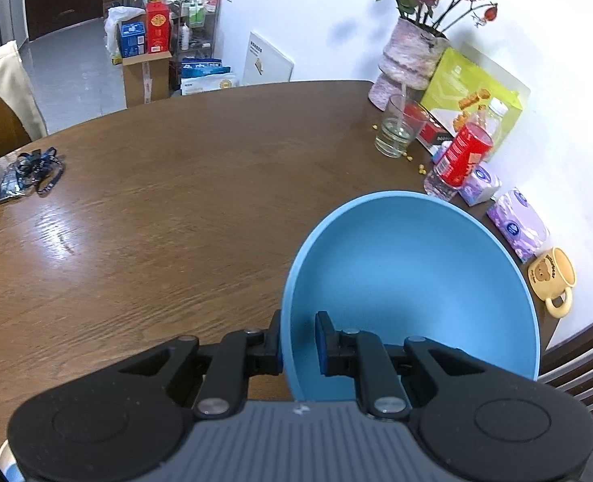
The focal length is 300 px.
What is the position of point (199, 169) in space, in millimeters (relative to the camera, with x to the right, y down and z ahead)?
(-146, -107, 429)

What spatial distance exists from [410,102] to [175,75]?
1.709 metres

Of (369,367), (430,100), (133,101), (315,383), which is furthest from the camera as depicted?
(133,101)

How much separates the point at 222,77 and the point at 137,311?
1500mm

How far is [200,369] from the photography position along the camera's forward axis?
0.087 meters

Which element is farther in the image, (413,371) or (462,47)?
(462,47)

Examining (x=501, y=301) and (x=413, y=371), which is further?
(x=501, y=301)

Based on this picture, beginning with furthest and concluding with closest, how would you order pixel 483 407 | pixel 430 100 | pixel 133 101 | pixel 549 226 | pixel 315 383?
pixel 133 101, pixel 430 100, pixel 549 226, pixel 315 383, pixel 483 407

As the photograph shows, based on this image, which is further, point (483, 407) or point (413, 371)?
point (413, 371)

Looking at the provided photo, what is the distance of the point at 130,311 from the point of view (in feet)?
0.965

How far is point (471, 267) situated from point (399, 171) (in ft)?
1.336

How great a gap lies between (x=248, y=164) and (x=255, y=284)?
202 mm

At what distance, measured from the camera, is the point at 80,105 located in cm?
157.1

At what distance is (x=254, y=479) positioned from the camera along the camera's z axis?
38mm

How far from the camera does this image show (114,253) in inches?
12.82

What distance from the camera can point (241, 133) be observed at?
496 mm

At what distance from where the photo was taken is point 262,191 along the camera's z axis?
431 millimetres

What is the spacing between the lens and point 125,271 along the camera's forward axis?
0.318m

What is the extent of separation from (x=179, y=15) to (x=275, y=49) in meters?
0.819

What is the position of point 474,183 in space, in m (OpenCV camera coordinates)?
(0.339, -0.112, 0.500)

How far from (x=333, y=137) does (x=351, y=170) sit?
9.1 centimetres

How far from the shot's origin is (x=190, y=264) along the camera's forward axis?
34.4cm

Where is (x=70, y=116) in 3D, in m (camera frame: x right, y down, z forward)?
(-1.538, -0.844, 1.494)
